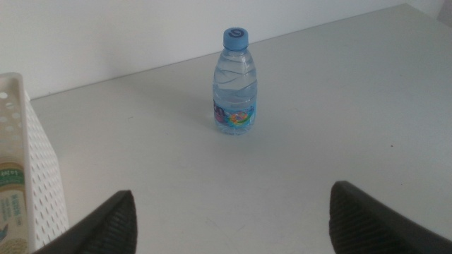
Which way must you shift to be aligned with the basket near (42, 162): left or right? left
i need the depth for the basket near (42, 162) 357 mm
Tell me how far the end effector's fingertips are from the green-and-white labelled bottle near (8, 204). 338 mm
